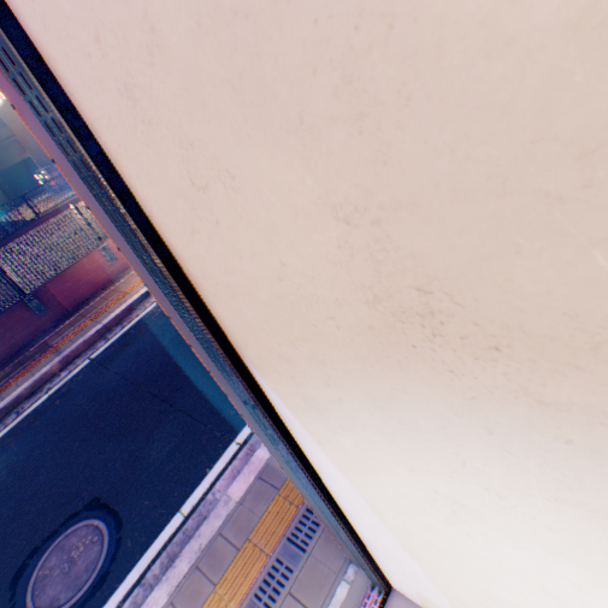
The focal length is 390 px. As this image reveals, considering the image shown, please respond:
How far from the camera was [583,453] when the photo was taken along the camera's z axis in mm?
833

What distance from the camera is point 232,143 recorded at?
82 centimetres

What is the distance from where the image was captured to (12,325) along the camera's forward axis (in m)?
9.62

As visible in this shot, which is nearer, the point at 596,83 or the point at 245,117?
the point at 596,83

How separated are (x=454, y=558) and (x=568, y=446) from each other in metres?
1.30

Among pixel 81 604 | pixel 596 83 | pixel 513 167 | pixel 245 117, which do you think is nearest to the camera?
pixel 596 83

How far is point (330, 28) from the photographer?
547mm

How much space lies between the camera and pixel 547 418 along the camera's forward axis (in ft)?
2.71

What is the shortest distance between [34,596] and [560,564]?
5.85 meters

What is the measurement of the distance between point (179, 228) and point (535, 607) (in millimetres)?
2062

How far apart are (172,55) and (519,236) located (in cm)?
73

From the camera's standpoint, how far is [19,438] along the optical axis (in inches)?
286

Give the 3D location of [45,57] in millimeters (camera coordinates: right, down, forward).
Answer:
(-690, -659, 1019)

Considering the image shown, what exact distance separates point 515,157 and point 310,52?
1.13 ft

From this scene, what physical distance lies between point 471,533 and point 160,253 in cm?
157

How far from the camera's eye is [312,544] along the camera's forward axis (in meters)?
3.69

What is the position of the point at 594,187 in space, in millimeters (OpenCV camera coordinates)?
(373, -150, 490)

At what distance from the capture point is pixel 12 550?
527 cm

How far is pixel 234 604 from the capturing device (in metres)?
3.54

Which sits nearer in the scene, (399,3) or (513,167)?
(399,3)

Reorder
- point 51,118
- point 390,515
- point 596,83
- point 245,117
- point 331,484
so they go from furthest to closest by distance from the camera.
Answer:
point 331,484
point 390,515
point 51,118
point 245,117
point 596,83

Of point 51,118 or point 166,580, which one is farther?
point 166,580

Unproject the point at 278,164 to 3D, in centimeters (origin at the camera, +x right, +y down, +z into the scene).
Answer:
(-5, -29, 79)
